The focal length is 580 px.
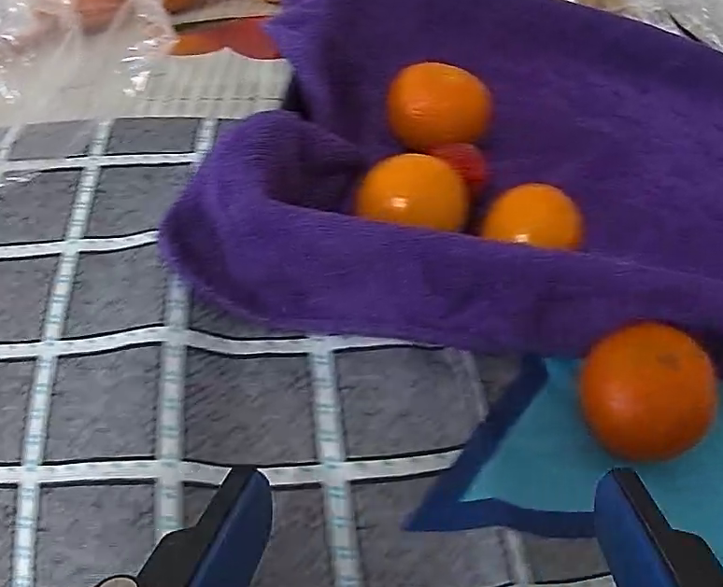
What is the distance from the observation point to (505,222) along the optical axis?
16.3 cm

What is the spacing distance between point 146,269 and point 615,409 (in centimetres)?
14.2

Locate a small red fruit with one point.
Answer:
[464,163]

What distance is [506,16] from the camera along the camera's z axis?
0.888 ft

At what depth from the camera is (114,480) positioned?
12.9 centimetres

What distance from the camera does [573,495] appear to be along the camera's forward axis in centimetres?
14.0

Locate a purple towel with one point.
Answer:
[630,147]

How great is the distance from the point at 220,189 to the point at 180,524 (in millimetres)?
87

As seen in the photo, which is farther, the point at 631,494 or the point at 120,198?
the point at 120,198

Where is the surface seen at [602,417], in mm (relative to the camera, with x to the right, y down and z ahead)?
(64, 33, 142)

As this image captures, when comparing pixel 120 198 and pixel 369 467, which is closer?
pixel 369 467

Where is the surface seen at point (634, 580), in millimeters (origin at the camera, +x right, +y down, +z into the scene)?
(43, 47, 77)

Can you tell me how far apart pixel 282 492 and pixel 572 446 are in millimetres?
80

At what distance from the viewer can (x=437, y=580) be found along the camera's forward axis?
12.3 cm

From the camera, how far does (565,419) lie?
154mm

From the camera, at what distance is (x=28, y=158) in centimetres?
19.3

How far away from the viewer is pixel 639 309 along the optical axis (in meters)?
0.147

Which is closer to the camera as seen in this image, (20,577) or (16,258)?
(20,577)

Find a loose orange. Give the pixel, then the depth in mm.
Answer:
(646, 392), 134 mm

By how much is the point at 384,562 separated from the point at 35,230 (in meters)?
0.156
